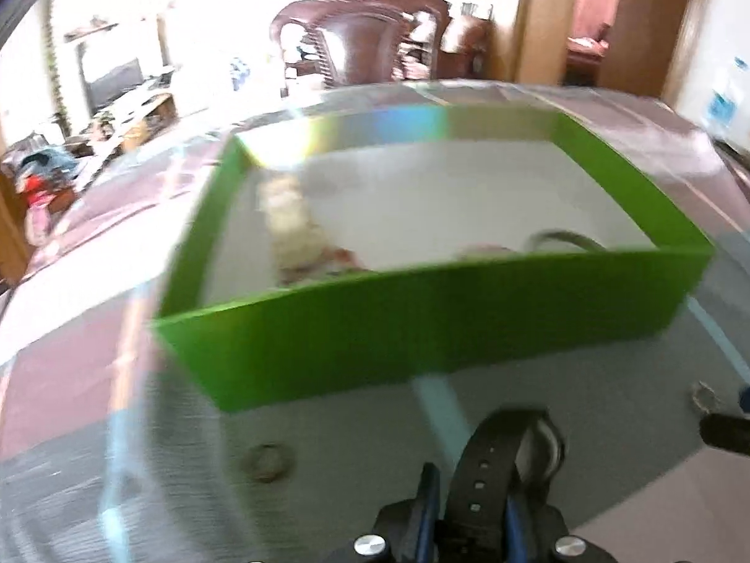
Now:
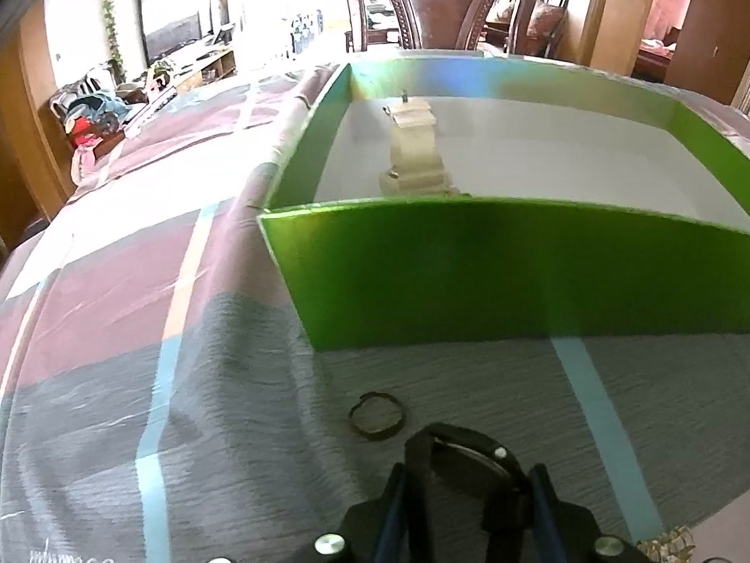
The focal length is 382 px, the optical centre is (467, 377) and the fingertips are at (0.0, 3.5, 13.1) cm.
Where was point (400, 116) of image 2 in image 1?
[272, 195]
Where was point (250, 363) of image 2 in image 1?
[175, 429]
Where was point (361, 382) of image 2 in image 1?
[258, 435]
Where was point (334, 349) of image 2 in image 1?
[238, 410]
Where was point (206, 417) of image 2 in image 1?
[146, 475]
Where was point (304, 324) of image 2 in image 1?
[210, 395]
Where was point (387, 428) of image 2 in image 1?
[275, 473]
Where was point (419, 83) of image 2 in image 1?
[308, 144]
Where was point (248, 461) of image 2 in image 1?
[178, 507]
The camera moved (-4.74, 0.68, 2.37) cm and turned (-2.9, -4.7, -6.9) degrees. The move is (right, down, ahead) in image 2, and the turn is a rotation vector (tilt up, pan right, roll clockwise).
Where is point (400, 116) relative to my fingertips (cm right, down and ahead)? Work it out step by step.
Same point in image 1: (272, 195)
Lens distortion: too large to triangulate
Depth by eye: about 15.1 cm
Right of the camera: about -3.3 cm
Down from the camera: about -12.6 cm
Offset = (right, down, depth) - fingertips = (-3.3, -12.6, 15.1) - (0.0, 3.5, 13.1) = (-3.3, -16.1, 2.0) cm
Would closing now pinch that exact spot? no
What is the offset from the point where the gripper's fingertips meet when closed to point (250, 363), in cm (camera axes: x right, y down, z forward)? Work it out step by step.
Same point in image 1: (175, 429)
Lens distortion: too large to triangulate
Depth by eye: about 13.8 cm
Right of the camera: about -8.9 cm
Down from the camera: about -0.6 cm
Offset = (right, down, depth) - fingertips = (-8.9, -0.6, 13.8) - (0.0, 3.5, 13.1) = (-8.9, -4.1, 0.7) cm
Would closing now pinch that exact spot? no
